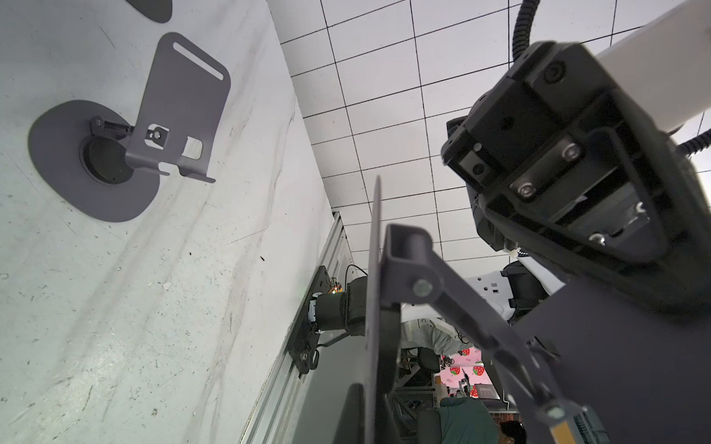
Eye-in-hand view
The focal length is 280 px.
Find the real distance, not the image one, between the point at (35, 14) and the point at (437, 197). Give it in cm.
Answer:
65.2 cm.
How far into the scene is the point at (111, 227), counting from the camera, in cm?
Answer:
21.8 cm.
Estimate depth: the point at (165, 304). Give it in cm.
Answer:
24.9 cm.
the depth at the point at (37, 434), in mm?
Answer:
160 mm.
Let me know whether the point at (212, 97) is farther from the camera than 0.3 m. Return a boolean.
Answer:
False
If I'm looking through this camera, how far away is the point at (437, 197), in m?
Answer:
0.693 m.
